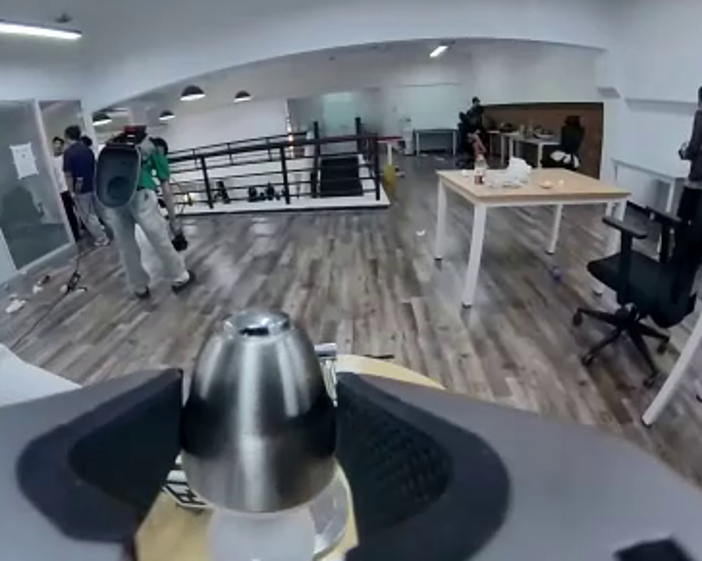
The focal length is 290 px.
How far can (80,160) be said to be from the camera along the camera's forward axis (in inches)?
96.98

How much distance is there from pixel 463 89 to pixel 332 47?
9.399 feet

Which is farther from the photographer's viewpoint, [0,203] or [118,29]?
[118,29]

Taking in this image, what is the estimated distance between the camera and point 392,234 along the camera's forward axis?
314.4 centimetres

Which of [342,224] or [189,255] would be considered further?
[342,224]

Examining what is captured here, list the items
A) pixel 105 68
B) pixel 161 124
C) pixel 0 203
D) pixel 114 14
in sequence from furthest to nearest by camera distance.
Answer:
pixel 161 124 → pixel 105 68 → pixel 114 14 → pixel 0 203

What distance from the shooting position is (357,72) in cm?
405.0

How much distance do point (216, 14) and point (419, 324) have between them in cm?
426.1

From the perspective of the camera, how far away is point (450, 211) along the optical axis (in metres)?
3.729

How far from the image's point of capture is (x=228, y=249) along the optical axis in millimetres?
2935

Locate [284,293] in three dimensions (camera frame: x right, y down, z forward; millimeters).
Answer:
(-490, 109, 2184)

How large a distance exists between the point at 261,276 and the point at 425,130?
4348 millimetres

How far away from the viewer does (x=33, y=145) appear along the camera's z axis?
2.200 metres

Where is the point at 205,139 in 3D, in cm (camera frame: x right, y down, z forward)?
(-242.4, -244.0, 422.3)

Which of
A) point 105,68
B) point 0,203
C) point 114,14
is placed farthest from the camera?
point 105,68

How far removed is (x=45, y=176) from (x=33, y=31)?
2.198 metres

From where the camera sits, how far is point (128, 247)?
1860 mm

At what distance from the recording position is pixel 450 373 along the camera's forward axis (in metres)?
1.552

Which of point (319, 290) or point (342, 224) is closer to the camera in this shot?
point (319, 290)

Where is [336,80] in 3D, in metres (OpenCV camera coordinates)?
(-0.059, -3.189, 4.108)

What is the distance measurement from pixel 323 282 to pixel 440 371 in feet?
3.660

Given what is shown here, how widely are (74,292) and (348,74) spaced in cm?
488.9

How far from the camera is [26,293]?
191.2cm
